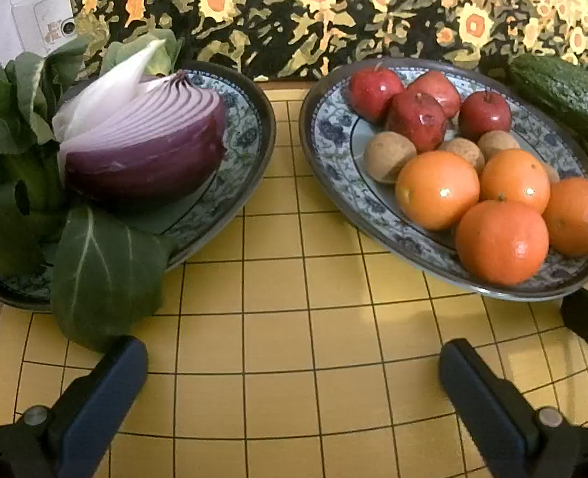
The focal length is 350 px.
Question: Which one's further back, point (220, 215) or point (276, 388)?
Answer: point (220, 215)

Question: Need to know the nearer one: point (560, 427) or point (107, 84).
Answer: point (560, 427)

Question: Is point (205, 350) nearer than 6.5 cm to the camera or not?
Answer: no

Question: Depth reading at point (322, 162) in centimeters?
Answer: 15.1

